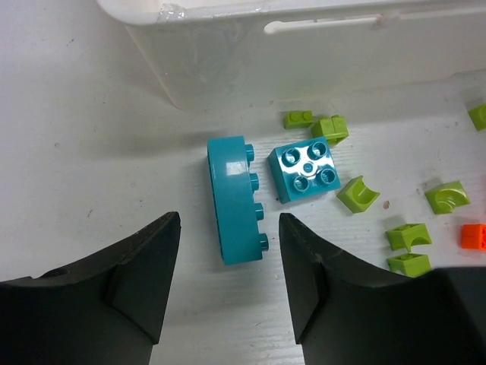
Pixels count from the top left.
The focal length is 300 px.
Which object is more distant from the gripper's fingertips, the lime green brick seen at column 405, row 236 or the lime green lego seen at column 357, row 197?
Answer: lime green brick
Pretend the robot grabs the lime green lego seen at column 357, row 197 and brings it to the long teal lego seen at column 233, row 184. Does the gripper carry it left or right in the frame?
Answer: left
